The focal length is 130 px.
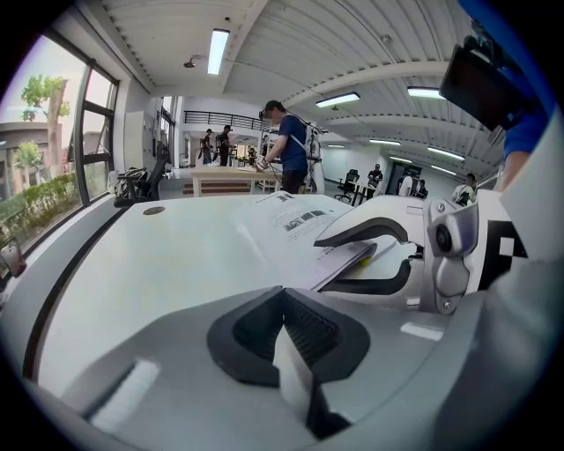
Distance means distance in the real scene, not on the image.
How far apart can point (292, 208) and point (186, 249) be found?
198mm

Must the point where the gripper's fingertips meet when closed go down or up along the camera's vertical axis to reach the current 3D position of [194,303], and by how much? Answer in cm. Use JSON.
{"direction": "down", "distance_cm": 2.6}

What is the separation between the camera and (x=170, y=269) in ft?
0.440

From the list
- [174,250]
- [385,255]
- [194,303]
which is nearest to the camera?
[194,303]

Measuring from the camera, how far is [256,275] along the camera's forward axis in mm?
153

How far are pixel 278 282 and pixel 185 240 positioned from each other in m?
0.163

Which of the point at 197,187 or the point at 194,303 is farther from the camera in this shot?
the point at 197,187

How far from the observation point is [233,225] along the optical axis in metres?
0.254

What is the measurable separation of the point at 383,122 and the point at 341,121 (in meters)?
1.486

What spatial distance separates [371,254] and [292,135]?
143.4cm

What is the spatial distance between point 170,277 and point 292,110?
17.080ft

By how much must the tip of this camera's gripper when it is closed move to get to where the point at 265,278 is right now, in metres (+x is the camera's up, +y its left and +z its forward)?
(-0.013, 0.026, 0.040)

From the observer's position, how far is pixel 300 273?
0.149 m

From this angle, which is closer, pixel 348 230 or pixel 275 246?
pixel 348 230

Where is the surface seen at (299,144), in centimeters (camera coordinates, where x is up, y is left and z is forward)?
(81.9, -19.4, 124.9)

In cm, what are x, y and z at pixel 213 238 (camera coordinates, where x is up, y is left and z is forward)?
(-2.6, 11.2, 20.7)

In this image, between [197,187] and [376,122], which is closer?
[197,187]

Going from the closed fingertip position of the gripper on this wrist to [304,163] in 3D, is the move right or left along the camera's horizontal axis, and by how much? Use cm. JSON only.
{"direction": "right", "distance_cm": 24.1}

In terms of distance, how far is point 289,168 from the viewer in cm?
130.2

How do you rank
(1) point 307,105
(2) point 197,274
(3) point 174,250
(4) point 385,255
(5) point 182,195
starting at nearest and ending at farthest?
1. (2) point 197,274
2. (3) point 174,250
3. (4) point 385,255
4. (5) point 182,195
5. (1) point 307,105

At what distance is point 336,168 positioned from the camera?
556.2 centimetres

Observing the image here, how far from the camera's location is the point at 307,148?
51.17 inches

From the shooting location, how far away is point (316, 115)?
3.915 m

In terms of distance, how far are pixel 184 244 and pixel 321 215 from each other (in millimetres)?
230

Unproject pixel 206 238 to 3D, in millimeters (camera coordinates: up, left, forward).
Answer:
(-26, 124, 205)

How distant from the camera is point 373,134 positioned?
3991 millimetres

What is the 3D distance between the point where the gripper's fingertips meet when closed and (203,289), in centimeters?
9.4
